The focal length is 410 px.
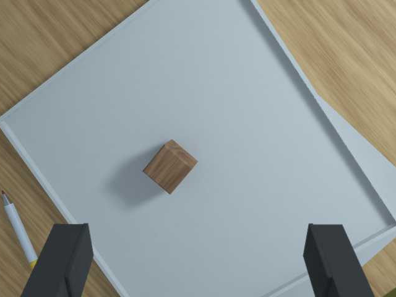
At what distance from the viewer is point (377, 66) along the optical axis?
38.2cm

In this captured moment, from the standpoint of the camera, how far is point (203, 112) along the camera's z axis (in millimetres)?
410

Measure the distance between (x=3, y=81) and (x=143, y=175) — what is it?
7.11 inches

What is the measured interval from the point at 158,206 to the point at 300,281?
0.539 feet

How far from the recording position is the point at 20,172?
45.4cm

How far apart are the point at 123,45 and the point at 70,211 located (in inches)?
7.34

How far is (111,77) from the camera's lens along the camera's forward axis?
16.45 inches

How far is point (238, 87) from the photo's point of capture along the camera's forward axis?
0.400m

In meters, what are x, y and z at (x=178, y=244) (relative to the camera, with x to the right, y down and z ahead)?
(-0.021, 0.101, 0.436)

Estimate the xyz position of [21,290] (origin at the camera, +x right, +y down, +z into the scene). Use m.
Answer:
(-0.204, 0.164, 0.478)

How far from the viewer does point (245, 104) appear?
40.2 cm

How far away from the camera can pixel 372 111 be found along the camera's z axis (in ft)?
1.276

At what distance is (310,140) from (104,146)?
21.0 cm

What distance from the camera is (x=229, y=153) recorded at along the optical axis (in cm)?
41.2

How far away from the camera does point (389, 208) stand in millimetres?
389

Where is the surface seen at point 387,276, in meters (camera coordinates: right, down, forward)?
(0.191, 0.129, 0.412)
